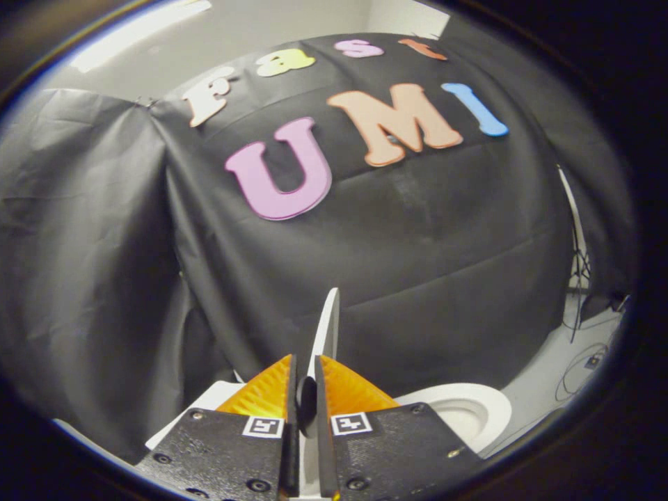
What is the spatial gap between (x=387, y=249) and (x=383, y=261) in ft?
0.109

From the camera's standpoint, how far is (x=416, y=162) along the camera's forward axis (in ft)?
1.681

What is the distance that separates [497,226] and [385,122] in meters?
0.449

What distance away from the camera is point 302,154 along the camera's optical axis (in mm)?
557

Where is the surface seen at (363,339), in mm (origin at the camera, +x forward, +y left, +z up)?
(528, -80, -260)

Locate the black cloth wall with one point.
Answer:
(415,264)

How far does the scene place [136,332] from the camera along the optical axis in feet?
1.031

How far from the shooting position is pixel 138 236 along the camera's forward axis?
43.1 cm

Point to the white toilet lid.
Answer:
[328, 327]

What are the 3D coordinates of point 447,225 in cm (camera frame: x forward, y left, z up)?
(50.7, -28.4, 7.3)

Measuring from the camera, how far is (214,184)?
63.3 centimetres

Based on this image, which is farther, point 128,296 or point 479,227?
point 479,227

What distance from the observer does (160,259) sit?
1.594 feet

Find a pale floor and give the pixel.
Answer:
(575, 362)

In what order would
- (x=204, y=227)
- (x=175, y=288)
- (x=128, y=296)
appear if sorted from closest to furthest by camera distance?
(x=128, y=296), (x=175, y=288), (x=204, y=227)

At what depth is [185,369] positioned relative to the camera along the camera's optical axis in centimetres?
35.0

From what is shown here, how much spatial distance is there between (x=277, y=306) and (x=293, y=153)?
48.3 cm

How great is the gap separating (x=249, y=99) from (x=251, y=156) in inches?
11.93

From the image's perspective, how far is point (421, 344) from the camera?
512 millimetres

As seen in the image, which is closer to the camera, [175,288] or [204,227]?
[175,288]
